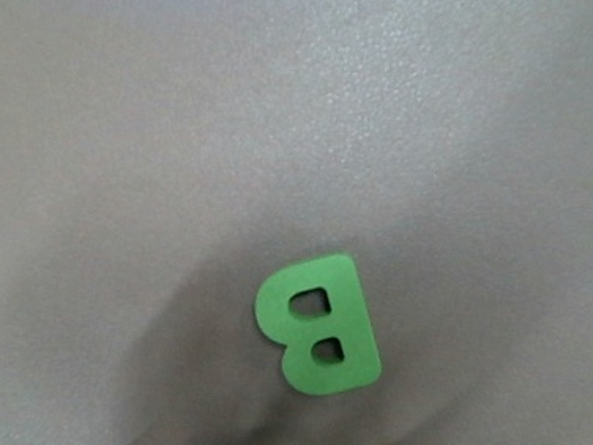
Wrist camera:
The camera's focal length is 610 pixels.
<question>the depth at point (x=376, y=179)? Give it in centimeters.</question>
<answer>14.3</answer>
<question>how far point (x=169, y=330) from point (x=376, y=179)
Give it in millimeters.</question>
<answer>61</answer>
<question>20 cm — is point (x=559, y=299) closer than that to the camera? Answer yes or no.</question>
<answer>Yes</answer>
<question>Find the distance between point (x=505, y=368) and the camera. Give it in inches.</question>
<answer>5.7</answer>
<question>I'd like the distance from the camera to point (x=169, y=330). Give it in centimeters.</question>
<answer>14.6</answer>
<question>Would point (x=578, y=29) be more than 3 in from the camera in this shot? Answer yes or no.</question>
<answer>Yes</answer>
